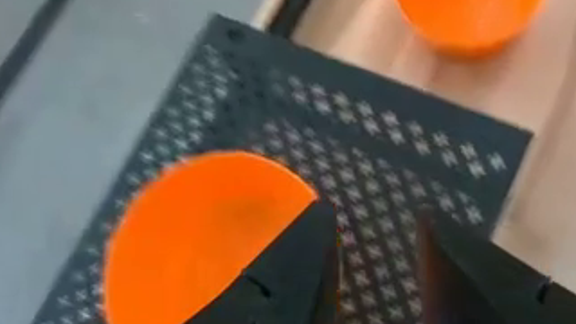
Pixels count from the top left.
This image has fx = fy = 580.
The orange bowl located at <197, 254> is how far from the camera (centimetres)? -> 30.9 centimetres from the camera.
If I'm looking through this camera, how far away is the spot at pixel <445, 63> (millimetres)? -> 478 millimetres.
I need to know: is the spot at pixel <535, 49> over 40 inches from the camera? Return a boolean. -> false
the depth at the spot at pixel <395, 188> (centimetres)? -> Around 32.3 centimetres.
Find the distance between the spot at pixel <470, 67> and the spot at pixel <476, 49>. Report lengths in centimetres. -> 3.2 centimetres
